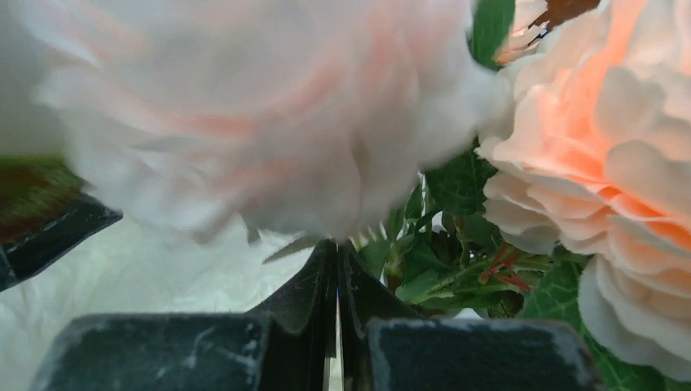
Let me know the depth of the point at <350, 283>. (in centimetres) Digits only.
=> 9.5
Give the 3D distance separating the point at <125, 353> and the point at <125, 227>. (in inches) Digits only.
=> 21.0
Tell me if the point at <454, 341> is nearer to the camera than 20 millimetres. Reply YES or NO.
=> NO
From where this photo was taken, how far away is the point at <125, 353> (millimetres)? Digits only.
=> 31
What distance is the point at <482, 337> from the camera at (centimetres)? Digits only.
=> 3.2
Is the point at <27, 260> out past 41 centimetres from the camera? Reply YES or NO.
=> NO
